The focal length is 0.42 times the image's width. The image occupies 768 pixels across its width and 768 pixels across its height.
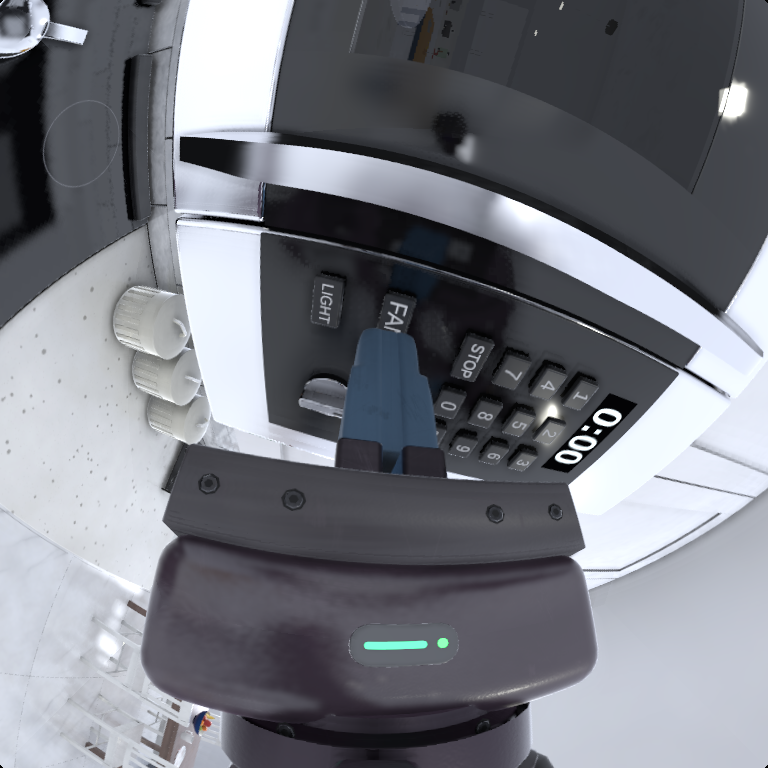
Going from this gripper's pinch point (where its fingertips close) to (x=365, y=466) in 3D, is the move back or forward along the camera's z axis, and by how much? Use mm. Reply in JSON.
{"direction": "back", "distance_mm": 57}

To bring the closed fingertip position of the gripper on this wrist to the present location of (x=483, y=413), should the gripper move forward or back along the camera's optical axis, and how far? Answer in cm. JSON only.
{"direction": "forward", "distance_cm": 5.8}

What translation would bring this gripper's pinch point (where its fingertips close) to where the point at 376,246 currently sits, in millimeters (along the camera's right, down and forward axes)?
(-2, -55, 7)

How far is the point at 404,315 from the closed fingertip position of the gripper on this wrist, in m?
0.036

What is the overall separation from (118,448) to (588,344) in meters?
0.950

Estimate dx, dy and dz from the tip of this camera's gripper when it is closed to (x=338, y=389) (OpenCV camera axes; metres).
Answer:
(-0.026, 0.010, 0.064)

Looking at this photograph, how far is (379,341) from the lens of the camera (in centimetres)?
11.1

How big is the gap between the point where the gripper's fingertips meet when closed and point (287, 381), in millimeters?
99

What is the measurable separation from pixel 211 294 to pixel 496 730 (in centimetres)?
21.6

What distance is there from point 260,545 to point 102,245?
0.719 metres

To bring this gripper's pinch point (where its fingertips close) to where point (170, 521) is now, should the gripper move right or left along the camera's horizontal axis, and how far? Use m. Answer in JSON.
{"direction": "left", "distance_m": 0.039}

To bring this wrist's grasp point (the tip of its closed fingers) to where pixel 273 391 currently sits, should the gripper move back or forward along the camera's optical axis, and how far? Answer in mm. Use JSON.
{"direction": "forward", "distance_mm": 87}

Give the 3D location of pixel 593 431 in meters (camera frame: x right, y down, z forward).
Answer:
(0.143, 0.032, 0.189)

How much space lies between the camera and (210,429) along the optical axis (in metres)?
1.063

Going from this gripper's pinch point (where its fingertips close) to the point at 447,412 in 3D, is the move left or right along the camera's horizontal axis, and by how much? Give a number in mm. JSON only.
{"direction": "right", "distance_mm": 40}

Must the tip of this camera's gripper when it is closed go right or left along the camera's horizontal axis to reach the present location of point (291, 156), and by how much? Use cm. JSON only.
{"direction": "left", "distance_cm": 2.3}

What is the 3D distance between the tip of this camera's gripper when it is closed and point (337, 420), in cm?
10.5

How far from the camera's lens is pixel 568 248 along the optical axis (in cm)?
6.7

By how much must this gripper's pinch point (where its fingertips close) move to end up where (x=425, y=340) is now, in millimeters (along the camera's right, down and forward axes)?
(23, -16, 36)

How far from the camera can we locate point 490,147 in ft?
0.325
